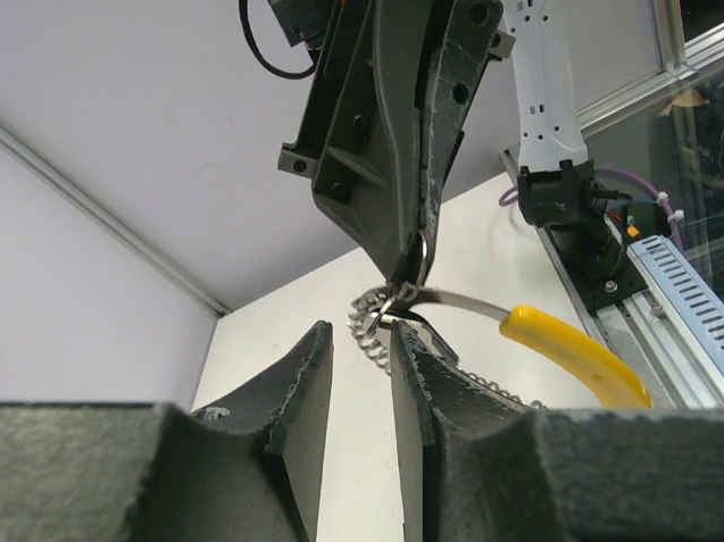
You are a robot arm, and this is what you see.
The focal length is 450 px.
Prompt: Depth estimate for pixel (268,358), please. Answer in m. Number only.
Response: 0.824

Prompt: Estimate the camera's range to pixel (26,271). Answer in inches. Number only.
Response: 28.4

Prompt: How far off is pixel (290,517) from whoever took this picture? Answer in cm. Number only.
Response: 7.1

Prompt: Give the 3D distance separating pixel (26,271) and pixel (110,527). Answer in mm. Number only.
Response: 874

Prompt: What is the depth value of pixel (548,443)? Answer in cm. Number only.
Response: 3.2

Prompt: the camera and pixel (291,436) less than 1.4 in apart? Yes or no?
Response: No.

